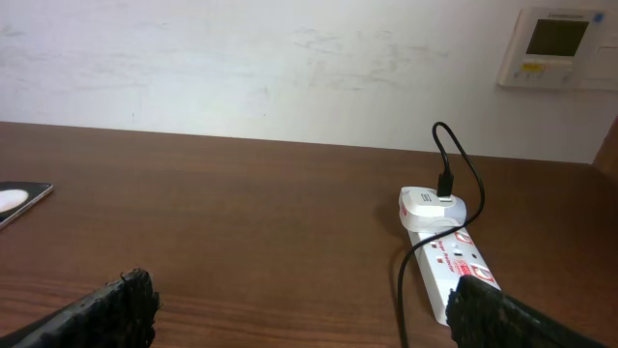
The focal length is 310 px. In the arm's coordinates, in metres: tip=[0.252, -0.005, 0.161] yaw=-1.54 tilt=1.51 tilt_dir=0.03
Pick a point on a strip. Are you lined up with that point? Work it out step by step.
Strip: pixel (454, 266)
Where the gripper would land if lowered straight down: below the picture
Offset right in the picture ≈ 0.153 m
Offset up in the picture ≈ 0.164 m
Picture right, in the arm's axes = (cos(yaw), sin(yaw)) = (cos(-1.54), sin(-1.54)) = (0.031, -1.000)
Picture up, in the arm's axes = (-sin(yaw), cos(yaw)) = (1.000, 0.031)
Move = offset right · picture right + offset up · picture up = 0.153 · (0.031, -1.000) + 0.164 · (1.000, 0.031) = (0.169, -0.148) m
New position = tip + move = (0.252, -0.005) + (0.169, -0.148) = (0.421, -0.153) m
Distance to move = √(0.169² + (-0.148)²) = 0.225 m
Lined up (within 0.02 m)? 0.225 ≥ 0.02, so no
